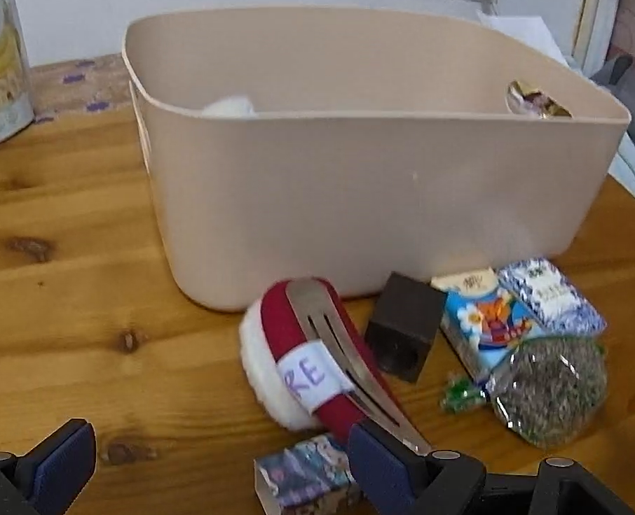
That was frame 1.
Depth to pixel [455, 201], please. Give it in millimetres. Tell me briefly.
Roughly 252 millimeters from the viewpoint.
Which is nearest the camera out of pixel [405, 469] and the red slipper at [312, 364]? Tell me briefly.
Pixel [405, 469] is closer.
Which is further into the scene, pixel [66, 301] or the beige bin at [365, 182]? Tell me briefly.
Pixel [66, 301] sits farther back.
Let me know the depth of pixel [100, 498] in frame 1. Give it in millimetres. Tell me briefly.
I'd say 185 millimeters.
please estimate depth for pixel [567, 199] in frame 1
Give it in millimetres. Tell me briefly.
Depth: 291 millimeters.
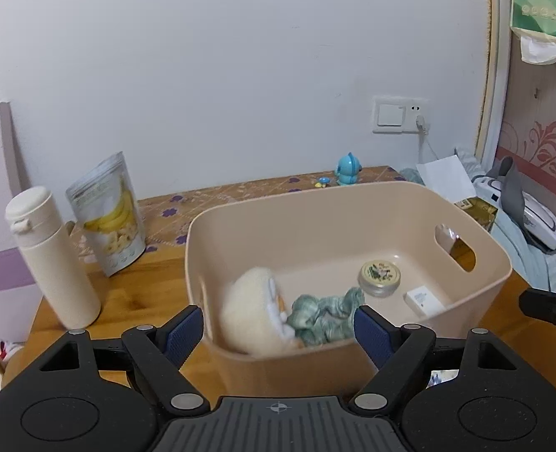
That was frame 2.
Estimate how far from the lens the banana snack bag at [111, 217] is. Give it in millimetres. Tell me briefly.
Roughly 408 millimeters.
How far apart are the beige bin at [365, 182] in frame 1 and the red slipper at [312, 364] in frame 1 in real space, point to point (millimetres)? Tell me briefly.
Around 81 millimeters, point to point.
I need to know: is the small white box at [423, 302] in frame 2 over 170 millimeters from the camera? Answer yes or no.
yes
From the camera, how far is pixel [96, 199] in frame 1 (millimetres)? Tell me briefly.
347 millimeters or so.
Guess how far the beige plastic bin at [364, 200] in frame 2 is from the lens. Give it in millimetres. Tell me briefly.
Depth: 387 millimeters.
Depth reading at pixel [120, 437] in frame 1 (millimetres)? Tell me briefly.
The camera is 209 millimeters from pixel [120, 437] in frame 1.
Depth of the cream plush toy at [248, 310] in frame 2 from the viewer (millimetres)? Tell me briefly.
294 millimeters from the camera.
